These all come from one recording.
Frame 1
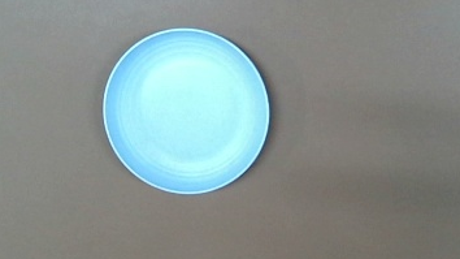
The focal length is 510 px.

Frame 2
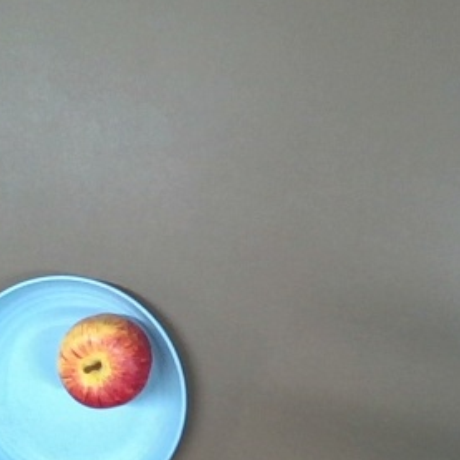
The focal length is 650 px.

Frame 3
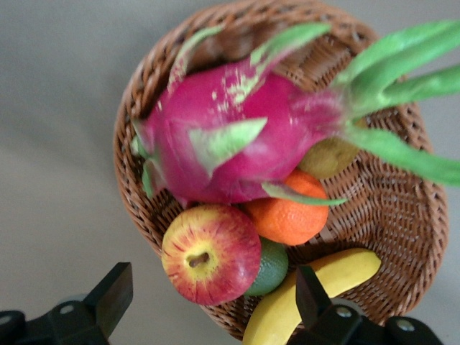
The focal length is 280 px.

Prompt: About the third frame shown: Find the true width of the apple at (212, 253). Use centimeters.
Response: That'd be about 6.8 centimetres.

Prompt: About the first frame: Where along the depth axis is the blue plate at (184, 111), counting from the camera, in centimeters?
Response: 62.0 centimetres.

